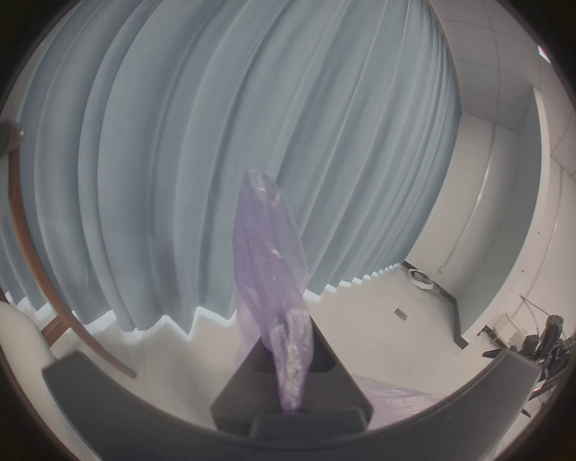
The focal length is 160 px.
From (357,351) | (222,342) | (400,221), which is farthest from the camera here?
(400,221)

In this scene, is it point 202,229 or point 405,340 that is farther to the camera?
point 405,340

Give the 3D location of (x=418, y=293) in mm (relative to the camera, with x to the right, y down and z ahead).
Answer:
(1499, 716, 1392)

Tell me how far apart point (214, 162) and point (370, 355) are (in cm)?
107.2

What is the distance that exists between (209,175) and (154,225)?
212 millimetres

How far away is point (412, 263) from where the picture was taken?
1.890m

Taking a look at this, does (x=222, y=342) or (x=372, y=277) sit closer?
(x=222, y=342)

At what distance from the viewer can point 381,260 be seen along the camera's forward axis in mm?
1322

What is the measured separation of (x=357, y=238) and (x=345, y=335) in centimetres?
56.4

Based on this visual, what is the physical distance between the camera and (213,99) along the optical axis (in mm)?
248

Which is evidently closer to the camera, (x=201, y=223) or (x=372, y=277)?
(x=201, y=223)

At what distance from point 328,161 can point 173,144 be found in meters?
0.411

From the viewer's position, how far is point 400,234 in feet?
4.131

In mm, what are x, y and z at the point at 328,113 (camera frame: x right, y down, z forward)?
(118, -352, 388)

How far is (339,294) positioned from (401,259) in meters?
1.358

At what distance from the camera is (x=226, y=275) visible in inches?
20.08

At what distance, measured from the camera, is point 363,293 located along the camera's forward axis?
3.680 ft

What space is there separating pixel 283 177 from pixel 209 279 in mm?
444

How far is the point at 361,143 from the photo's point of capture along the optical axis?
501 millimetres

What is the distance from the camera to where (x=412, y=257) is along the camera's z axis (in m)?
1.888

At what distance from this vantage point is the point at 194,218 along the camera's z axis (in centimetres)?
36.3

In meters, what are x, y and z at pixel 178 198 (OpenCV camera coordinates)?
(-0.255, -0.075, 0.310)

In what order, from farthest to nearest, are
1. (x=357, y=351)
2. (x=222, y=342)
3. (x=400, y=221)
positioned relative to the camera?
(x=400, y=221), (x=357, y=351), (x=222, y=342)
